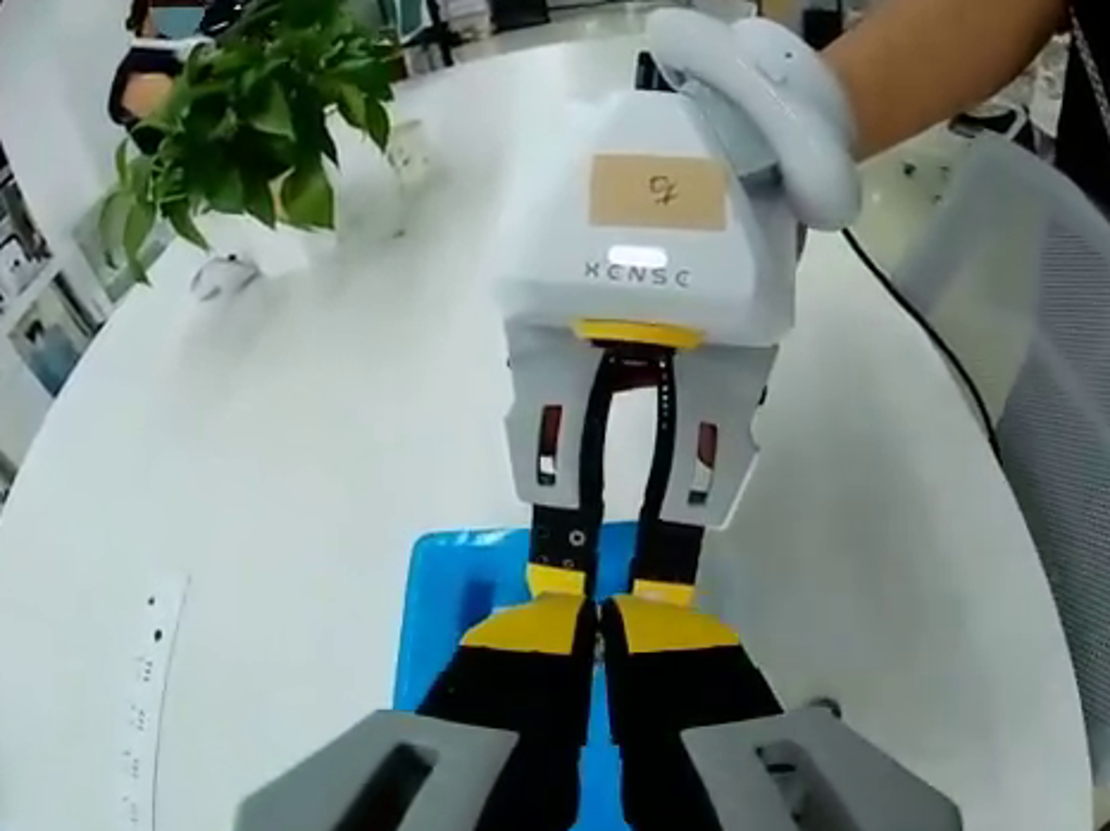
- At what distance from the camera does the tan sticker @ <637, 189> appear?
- ~92 millimeters.
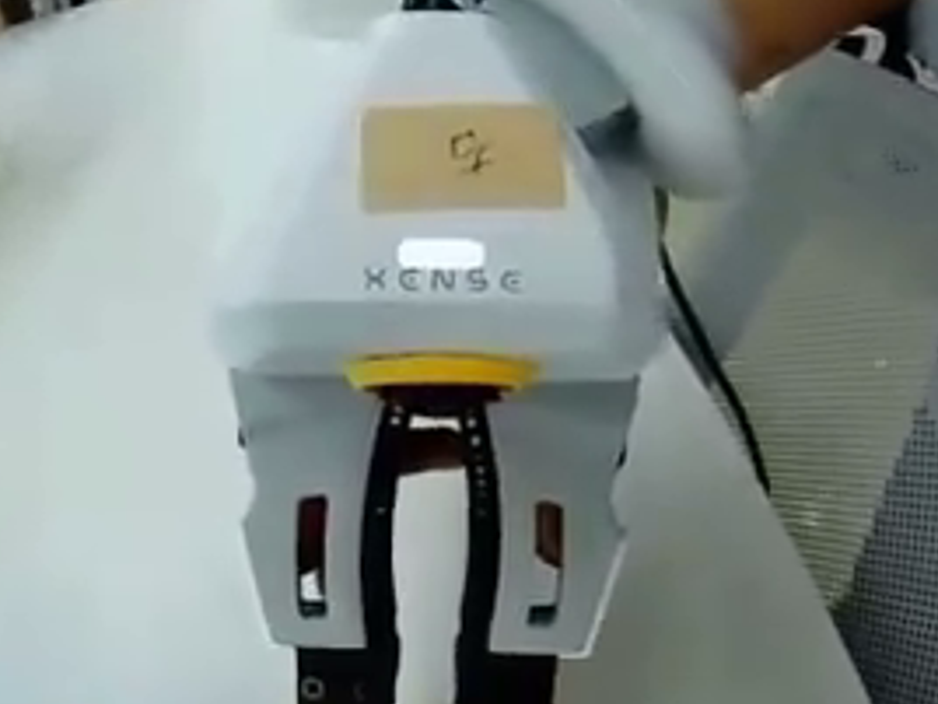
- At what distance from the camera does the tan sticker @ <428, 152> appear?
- ~89 millimeters.
